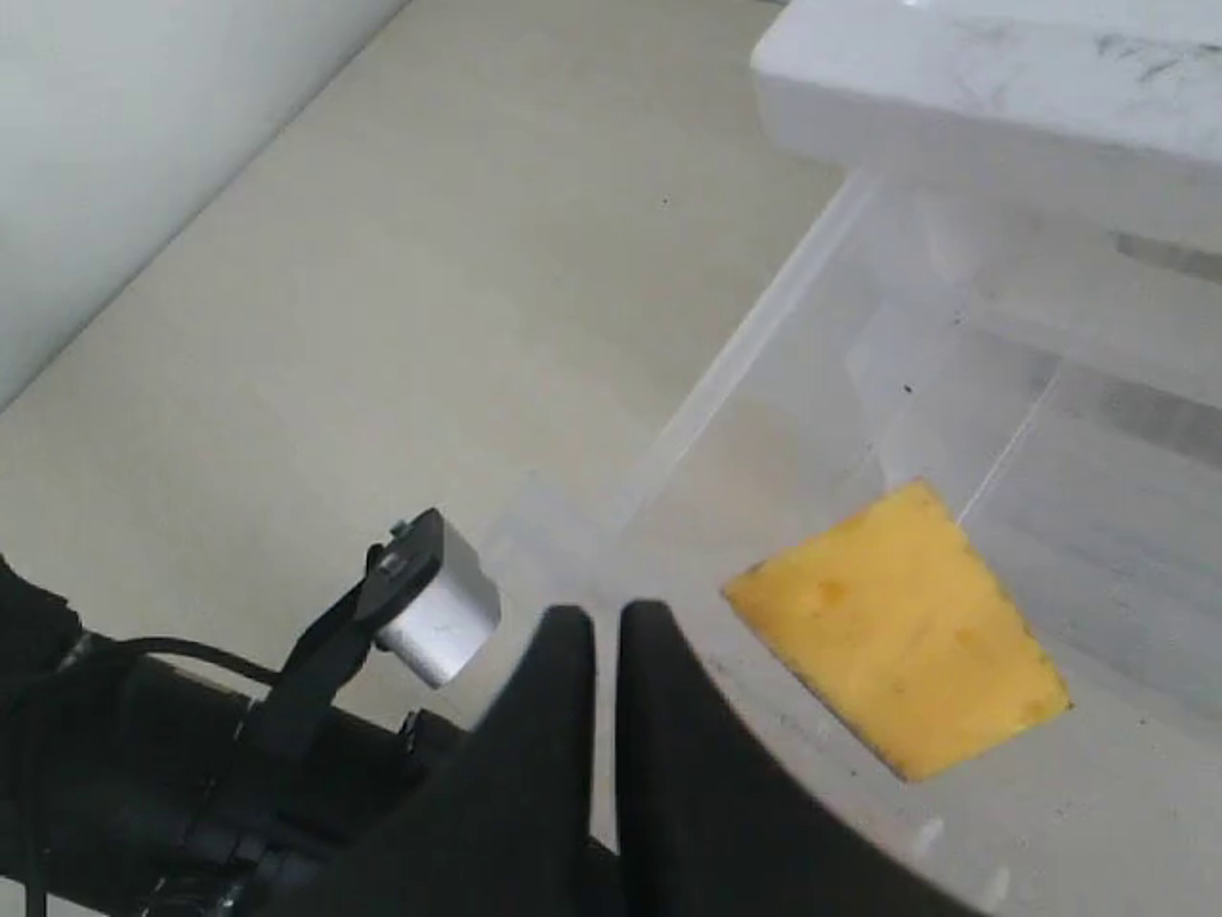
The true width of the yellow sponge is 3.4 centimetres.
